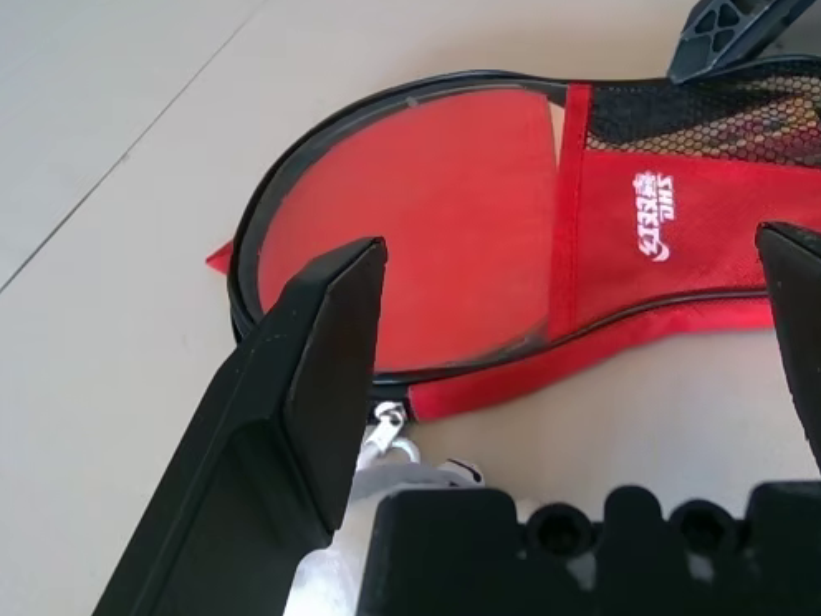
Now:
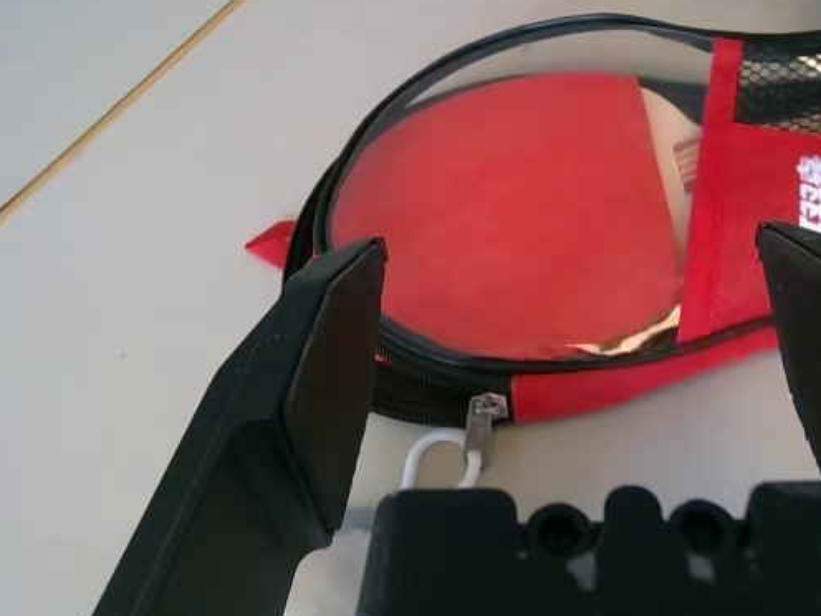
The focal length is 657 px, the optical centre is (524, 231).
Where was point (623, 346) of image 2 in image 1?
moved
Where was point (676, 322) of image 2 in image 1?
moved
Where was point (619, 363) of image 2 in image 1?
moved
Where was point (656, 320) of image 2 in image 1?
moved
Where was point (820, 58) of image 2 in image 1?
moved
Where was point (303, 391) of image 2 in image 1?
on the gripper
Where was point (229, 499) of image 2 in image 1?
on the gripper
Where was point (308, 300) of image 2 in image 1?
on the gripper
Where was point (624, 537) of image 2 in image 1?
on the gripper
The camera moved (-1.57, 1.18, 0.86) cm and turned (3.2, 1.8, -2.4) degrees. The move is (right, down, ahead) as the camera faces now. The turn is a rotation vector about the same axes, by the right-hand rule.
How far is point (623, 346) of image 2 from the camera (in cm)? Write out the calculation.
Same point in image 1: it moved, so can't triangulate
Depth: about 21.4 cm
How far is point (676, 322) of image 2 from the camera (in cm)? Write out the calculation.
Same point in image 1: it moved, so can't triangulate
Depth: about 21.6 cm
